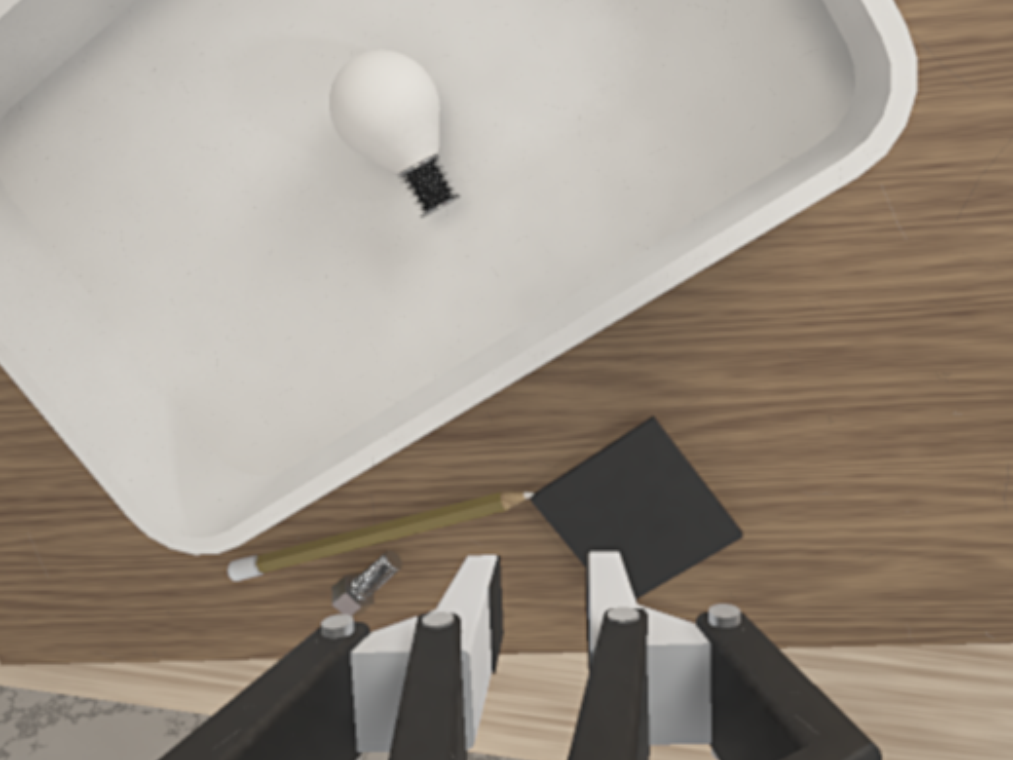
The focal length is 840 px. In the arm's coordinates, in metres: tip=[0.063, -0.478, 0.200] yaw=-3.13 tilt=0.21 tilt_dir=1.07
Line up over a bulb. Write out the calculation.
Bulb: at (392, 121)
Going straight down, the gripper lands at: (610, 330)
Error right in the picture ≈ -0.066 m
Error up in the picture ≈ 0.082 m
Picture right, in the arm's axes = (cos(yaw), sin(yaw)) = (cos(-3.13), sin(-3.13)) = (-1.000, -0.012)
Picture up, in the arm's axes = (-sin(yaw), cos(yaw)) = (0.012, -1.000)
Move = error right · picture right + error up · picture up = -0.066 · (-1.000, -0.012) + 0.082 · (0.012, -1.000) = (0.067, -0.081) m
Target = tip + move = (0.063, -0.478) + (0.067, -0.081) = (0.130, -0.559) m
Length of the move = √(0.067² + (-0.081)²) = 0.105 m
Lined up to begin with (within 0.02 m)? 0.105 ≥ 0.02, so no
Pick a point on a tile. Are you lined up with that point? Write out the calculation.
Tile: at (639, 507)
Going straight down, the gripper lands at: (610, 330)
Error right in the picture ≈ 0.010 m
Error up in the picture ≈ -0.073 m
Picture right, in the arm's axes = (cos(yaw), sin(yaw)) = (cos(-3.13), sin(-3.13)) = (-1.000, -0.012)
Picture up, in the arm's axes = (-sin(yaw), cos(yaw)) = (0.012, -1.000)
Move = error right · picture right + error up · picture up = 0.010 · (-1.000, -0.012) + (-0.073) · (0.012, -1.000) = (-0.011, 0.073) m
Target = tip + move = (0.063, -0.478) + (-0.011, 0.073) = (0.052, -0.405) m
Length of the move = √((-0.011)² + 0.073²) = 0.074 m
Lined up (within 0.02 m)? 0.074 ≥ 0.02, so no
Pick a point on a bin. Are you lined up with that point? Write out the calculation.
Bin: at (304, 266)
Going straight down, the gripper lands at: (610, 330)
Error right in the picture ≈ -0.119 m
Error up in the picture ≈ 0.027 m
Picture right, in the arm's axes = (cos(yaw), sin(yaw)) = (cos(-3.13), sin(-3.13)) = (-1.000, -0.012)
Picture up, in the arm's axes = (-sin(yaw), cos(yaw)) = (0.012, -1.000)
Move = error right · picture right + error up · picture up = -0.119 · (-1.000, -0.012) + 0.027 · (0.012, -1.000) = (0.119, -0.026) m
Target = tip + move = (0.063, -0.478) + (0.119, -0.026) = (0.182, -0.504) m
Length of the move = √(0.119² + (-0.026)²) = 0.122 m
Lined up (within 0.02 m)? 0.122 ≥ 0.02, so no
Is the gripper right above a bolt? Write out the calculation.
Bolt: at (363, 585)
Going straight down, the gripper lands at: (610, 330)
Error right in the picture ≈ -0.107 m
Error up in the picture ≈ -0.110 m
Picture right, in the arm's axes = (cos(yaw), sin(yaw)) = (cos(-3.13), sin(-3.13)) = (-1.000, -0.012)
Picture up, in the arm's axes = (-sin(yaw), cos(yaw)) = (0.012, -1.000)
Move = error right · picture right + error up · picture up = -0.107 · (-1.000, -0.012) + (-0.110) · (0.012, -1.000) = (0.106, 0.111) m
Target = tip + move = (0.063, -0.478) + (0.106, 0.111) = (0.169, -0.367) m
Length of the move = √(0.106² + 0.111²) = 0.153 m
Lined up (within 0.02 m)? 0.153 ≥ 0.02, so no
